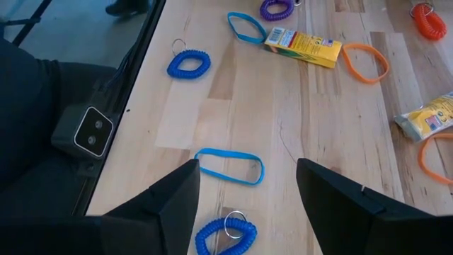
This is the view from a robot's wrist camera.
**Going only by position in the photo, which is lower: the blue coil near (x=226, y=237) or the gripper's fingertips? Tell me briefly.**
The blue coil near (x=226, y=237) is lower in the photo.

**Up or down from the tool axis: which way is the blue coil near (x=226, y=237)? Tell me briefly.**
Move down.

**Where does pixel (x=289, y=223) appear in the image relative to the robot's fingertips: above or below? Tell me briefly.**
Pixel (x=289, y=223) appears below the robot's fingertips in the image.

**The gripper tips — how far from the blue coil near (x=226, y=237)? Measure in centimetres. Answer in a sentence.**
The distance separating the blue coil near (x=226, y=237) from the fingertips is 13.7 cm.

